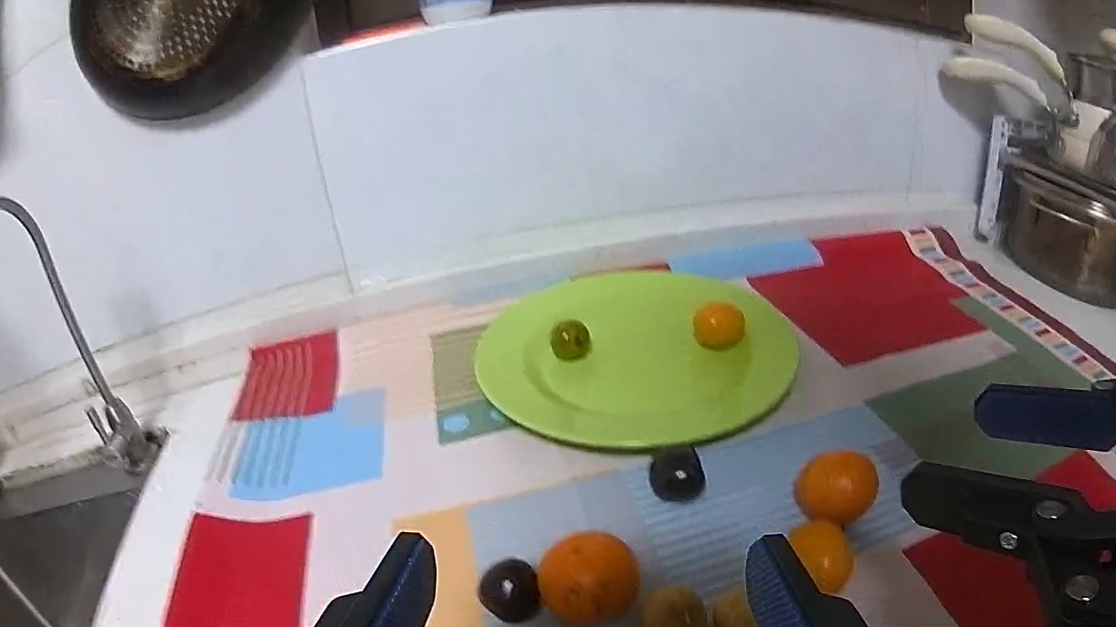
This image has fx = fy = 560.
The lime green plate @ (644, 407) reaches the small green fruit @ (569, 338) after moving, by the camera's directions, 5 cm to the left, 5 cm up and 4 cm forward.
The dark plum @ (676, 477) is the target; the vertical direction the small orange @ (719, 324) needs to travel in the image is down.
